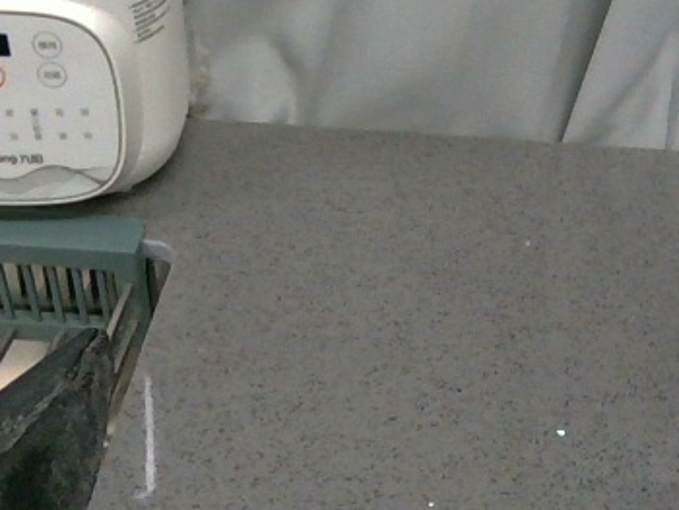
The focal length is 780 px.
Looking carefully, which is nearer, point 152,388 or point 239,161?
point 152,388

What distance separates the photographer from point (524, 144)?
672 millimetres

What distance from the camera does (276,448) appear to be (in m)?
0.395

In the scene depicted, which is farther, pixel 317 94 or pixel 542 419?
pixel 317 94

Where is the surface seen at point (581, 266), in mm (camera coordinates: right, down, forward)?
(167, 8, 534)

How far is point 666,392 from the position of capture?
0.440m

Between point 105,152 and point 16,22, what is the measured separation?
0.318 feet

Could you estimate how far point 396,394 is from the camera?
16.90 inches

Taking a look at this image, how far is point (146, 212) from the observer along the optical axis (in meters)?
0.557

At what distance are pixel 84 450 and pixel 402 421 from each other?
33.6cm

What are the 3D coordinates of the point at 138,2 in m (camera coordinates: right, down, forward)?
(-0.126, -0.158, 0.479)

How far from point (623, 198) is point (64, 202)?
0.420 m

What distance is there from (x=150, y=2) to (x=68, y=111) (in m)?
0.086

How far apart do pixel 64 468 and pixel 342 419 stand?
1.094 feet

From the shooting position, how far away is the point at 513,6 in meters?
0.600

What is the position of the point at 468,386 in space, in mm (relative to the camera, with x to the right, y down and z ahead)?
(72, 73, 436)

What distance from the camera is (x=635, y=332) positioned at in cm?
48.1

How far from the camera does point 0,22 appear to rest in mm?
442

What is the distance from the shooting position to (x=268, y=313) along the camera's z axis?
477mm

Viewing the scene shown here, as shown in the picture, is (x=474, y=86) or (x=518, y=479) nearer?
(x=518, y=479)

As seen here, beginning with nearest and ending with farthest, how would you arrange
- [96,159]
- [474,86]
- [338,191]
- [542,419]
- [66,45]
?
[542,419] → [66,45] → [96,159] → [338,191] → [474,86]

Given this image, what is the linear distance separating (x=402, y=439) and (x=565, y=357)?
12.0 cm

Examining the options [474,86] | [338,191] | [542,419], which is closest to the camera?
[542,419]
